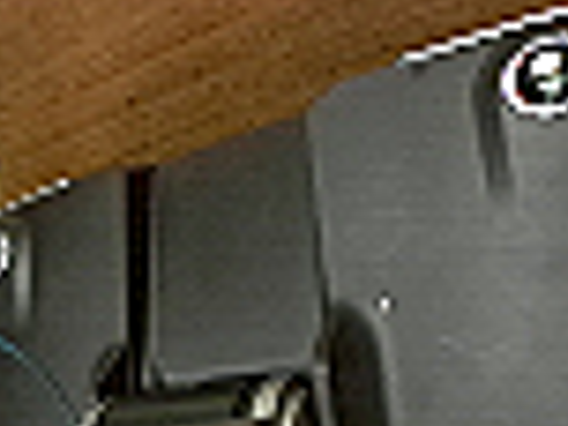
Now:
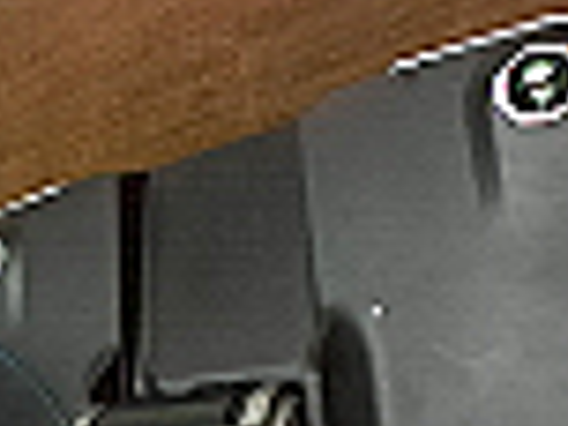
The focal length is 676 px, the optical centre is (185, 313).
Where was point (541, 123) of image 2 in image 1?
[549, 115]
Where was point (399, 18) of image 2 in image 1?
[412, 14]
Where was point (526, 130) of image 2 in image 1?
[534, 123]
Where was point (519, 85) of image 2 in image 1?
[527, 78]
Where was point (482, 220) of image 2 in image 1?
[490, 213]
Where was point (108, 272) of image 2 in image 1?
[116, 266]
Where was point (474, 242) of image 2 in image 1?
[483, 235]
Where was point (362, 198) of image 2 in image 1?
[370, 191]
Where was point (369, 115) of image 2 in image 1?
[378, 108]
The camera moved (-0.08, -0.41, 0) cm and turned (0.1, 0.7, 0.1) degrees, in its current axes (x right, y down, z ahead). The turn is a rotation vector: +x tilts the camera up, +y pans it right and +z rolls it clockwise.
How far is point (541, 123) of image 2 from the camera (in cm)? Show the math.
Same point in image 1: (549, 115)
Lens distortion: small
Corrected for the turn = (549, 115) rotated by (-0.1, -0.7, -0.1) degrees = (538, 117)
Parallax in y = 117 − 123 = -6 px, too small to triangulate
Estimated depth ≈ 44.9 cm
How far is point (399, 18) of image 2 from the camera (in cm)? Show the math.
Same point in image 1: (412, 14)
Lens distortion: small
Corrected for the turn = (412, 14) rotated by (-0.1, -0.7, -0.1) degrees = (402, 16)
Parallax in x = 402 − 399 = 3 px, too small to triangulate
Estimated depth ≈ 64.9 cm
